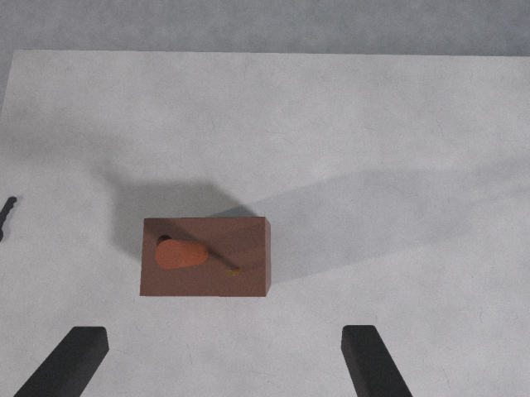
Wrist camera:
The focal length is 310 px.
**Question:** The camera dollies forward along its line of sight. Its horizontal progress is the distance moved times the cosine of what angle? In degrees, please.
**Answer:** 80°

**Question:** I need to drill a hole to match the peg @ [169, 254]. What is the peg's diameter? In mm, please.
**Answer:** 16 millimetres

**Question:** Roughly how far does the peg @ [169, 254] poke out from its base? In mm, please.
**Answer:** 53 millimetres

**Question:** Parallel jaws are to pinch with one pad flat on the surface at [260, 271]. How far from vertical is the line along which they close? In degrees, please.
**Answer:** 1°

